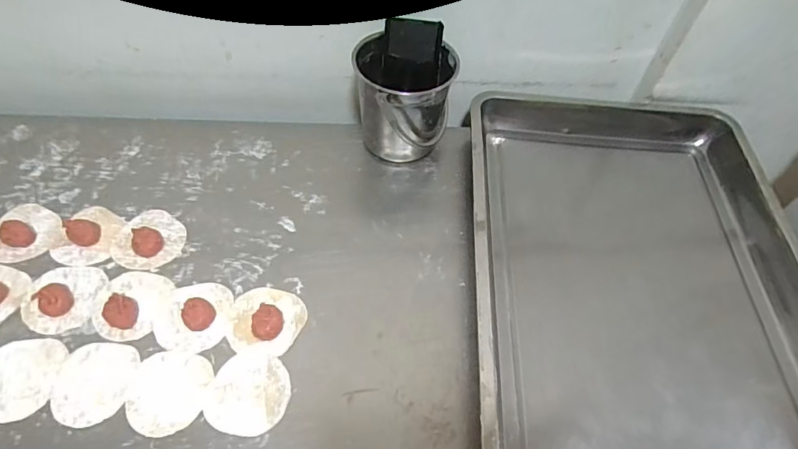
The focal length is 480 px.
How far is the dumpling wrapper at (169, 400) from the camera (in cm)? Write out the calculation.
Edge pixels: (126, 395), (204, 394)
True span ≈ 7.8 cm
Apparent span = √((204 − 126)² + (395 − 394)²) = 78 px
Depth = focal length × true span ÷ apparent span = 480 × 7.8 ÷ 78 = 48.0 cm
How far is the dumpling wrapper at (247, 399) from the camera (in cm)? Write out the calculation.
Edge pixels: (205, 394), (291, 394)
True span ≈ 8.7 cm
Apparent span = 291 − 205 = 86 px
Depth = focal length × true span ÷ apparent span = 480 × 8.7 ÷ 86 = 48.6 cm
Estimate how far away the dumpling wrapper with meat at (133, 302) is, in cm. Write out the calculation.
Edge pixels: (98, 294), (170, 293)
True span ≈ 7.9 cm
Apparent span = √((170 − 98)² + (294 − 293)²) = 72 px
Depth = focal length × true span ÷ apparent span = 480 × 7.9 ÷ 72 = 52.7 cm
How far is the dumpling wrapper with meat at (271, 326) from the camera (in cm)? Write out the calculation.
Edge pixels: (229, 320), (307, 320)
True span ≈ 8.6 cm
Apparent span = 307 − 229 = 78 px
Depth = focal length × true span ÷ apparent span = 480 × 8.6 ÷ 78 = 52.9 cm
